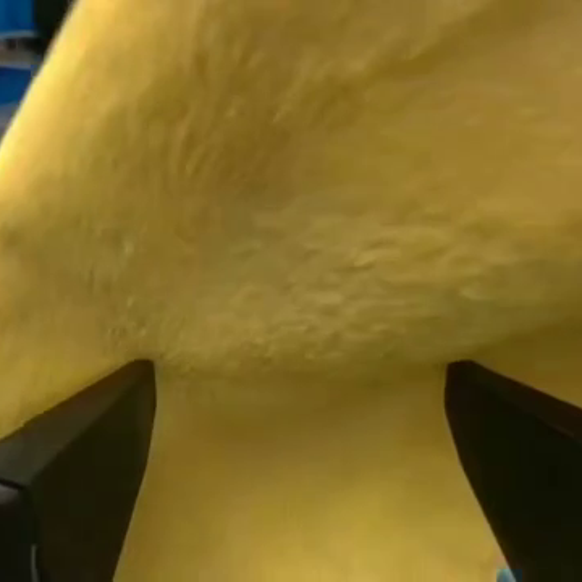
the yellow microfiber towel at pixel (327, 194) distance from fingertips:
3.9cm
